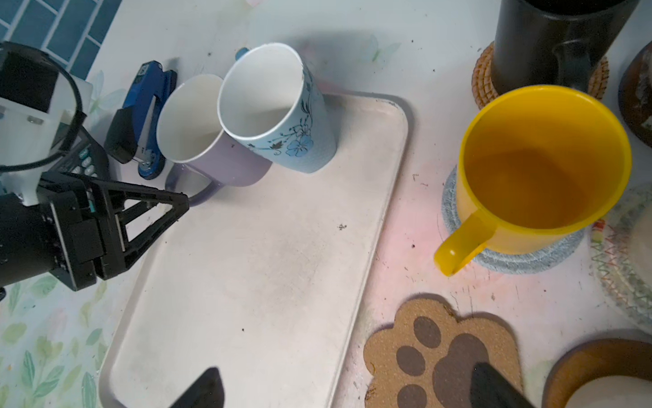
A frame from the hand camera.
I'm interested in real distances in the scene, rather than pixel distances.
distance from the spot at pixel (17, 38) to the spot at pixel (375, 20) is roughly 0.586m
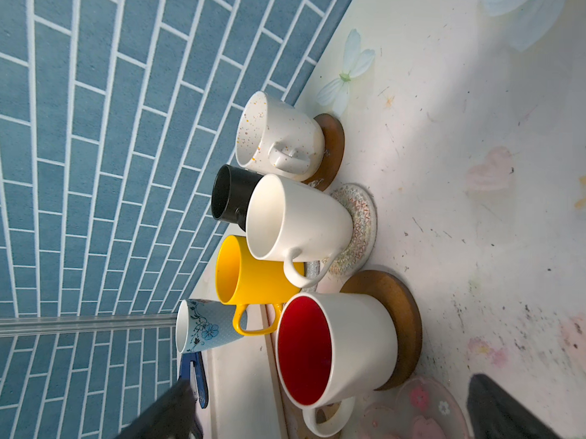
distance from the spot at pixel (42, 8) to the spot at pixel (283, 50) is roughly 0.299m
